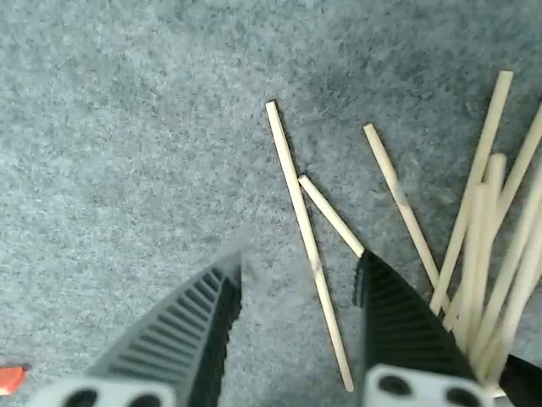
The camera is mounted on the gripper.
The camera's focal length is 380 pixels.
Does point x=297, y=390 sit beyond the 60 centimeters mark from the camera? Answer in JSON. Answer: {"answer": false}
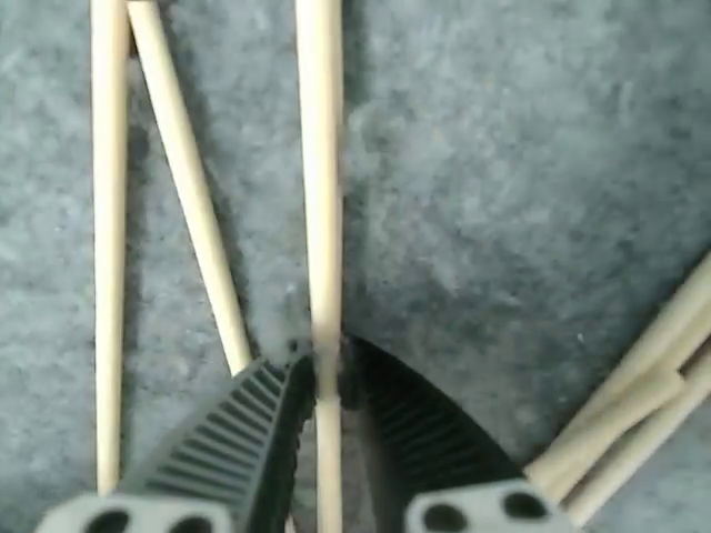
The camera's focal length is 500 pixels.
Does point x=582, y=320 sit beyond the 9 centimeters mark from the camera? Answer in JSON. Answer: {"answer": true}
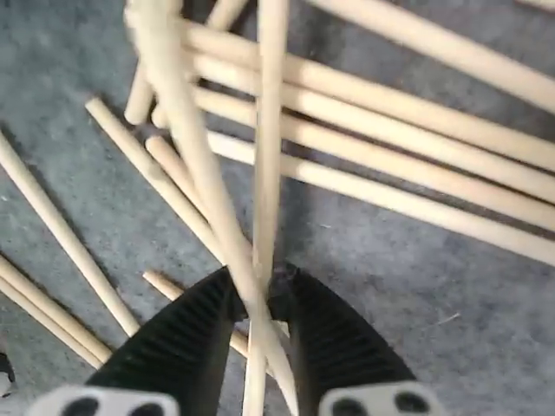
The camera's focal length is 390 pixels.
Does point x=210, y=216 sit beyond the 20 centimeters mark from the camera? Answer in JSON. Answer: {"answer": false}
